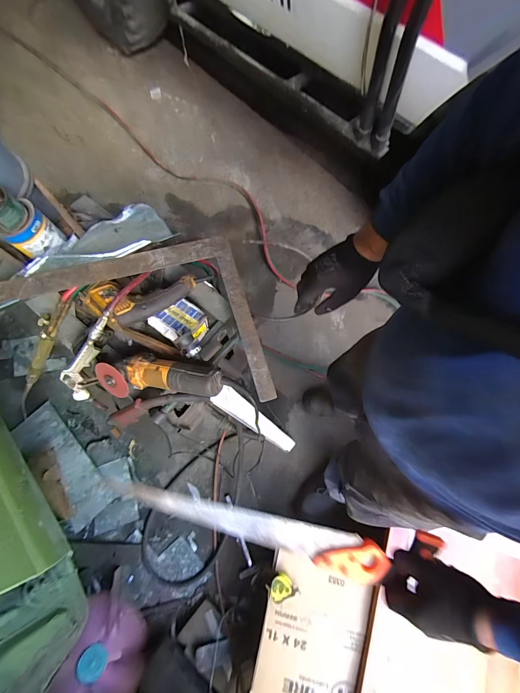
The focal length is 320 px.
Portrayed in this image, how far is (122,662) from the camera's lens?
1.022 metres

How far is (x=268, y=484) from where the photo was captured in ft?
4.102

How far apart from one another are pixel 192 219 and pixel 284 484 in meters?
1.331

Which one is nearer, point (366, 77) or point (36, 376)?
point (36, 376)

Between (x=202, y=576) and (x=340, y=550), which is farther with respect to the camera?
(x=202, y=576)

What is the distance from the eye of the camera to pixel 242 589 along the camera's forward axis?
46.83 inches

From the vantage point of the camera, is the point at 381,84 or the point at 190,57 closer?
the point at 381,84

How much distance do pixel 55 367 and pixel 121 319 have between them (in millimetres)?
993

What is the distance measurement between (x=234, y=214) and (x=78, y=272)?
1.107 meters

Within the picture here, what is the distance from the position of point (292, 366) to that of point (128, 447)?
0.774m

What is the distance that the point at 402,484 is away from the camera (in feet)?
1.881

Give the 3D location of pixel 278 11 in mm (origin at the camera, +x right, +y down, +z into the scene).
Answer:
(64, -1187, 1115)

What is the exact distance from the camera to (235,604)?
117.0 cm

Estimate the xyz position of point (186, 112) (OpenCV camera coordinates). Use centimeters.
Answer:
(-40.8, -129.8, 175.1)

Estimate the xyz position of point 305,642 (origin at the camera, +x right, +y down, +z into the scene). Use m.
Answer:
(0.133, 0.866, 0.931)

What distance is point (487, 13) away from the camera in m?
0.744

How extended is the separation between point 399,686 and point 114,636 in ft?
2.950

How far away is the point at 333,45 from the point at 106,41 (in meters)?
1.494

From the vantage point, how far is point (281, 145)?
1.819 metres

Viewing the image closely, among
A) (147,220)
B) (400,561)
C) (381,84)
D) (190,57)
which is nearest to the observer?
(400,561)

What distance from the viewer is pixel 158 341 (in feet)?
2.359

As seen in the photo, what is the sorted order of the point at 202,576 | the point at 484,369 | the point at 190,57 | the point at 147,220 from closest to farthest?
1. the point at 484,369
2. the point at 147,220
3. the point at 202,576
4. the point at 190,57

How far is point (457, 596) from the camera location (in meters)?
0.409
